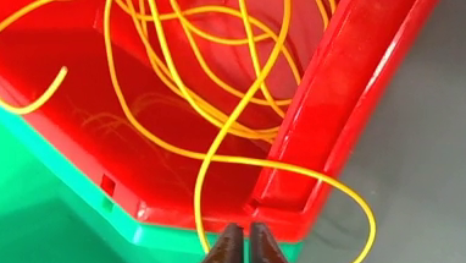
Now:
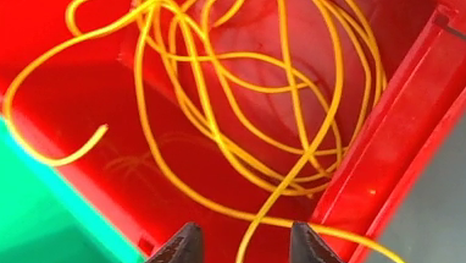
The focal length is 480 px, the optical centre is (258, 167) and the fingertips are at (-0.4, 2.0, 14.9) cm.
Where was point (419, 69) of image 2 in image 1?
out of view
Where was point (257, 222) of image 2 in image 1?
[215, 161]
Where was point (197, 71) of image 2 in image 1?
[157, 23]
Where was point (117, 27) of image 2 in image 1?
out of view
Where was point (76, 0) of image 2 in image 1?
out of view
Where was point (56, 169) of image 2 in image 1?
[26, 119]
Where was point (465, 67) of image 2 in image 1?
out of view
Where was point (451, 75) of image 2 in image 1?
[392, 4]
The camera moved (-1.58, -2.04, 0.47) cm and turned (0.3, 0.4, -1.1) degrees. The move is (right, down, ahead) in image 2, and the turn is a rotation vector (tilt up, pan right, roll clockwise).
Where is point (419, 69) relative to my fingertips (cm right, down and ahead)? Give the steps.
Same point in image 1: out of view, so can't triangulate
Depth by eye ≈ 13.5 cm
Right of the camera = (x − centre x) × depth ÷ focal length = (419 − 258) × 13.5 ÷ 480 = 4.5 cm
Down from the camera = (y − centre y) × depth ÷ focal length = (69 − 167) × 13.5 ÷ 480 = -2.8 cm
Offset = (right, down, depth) − fingertips = (4.5, -2.8, 13.5) − (-0.4, 2.0, 14.9) = (4.9, -4.8, -1.4) cm
If I closed now, would that point be between the fingertips? no
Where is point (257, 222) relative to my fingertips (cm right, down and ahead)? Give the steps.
Same point in image 1: (215, 161)
Lens distortion: small
With the camera's turn undone = (215, 161) rotated by (-0.3, -0.4, 1.1) degrees = (212, 163)
Parallax in y = 163 − 222 = -59 px
Pixels from centre = 163 − 167 = -4 px
Depth = (focal length × move down − pixels from centre × move ahead) ÷ parallax = (480 × (-2.04) − (-4) × 0.47) ÷ (-59) = (-979.2 − (-1.88)) ÷ (-59) = -977.32 ÷ (-59) = 16.6 cm
Right of the camera = (x − centre x) × depth ÷ focal length = (257 − 258) × 16.6 ÷ 480 = 0.0 cm
Down from the camera = (y − centre y) × depth ÷ focal length = (222 − 167) × 16.6 ÷ 480 = 1.9 cm
Offset = (right, down, depth) − fingertips = (0.0, 1.9, 16.6) − (-0.4, 2.0, 14.9) = (0.4, -0.1, 1.7) cm
If I closed now, would that point be between the fingertips? maybe
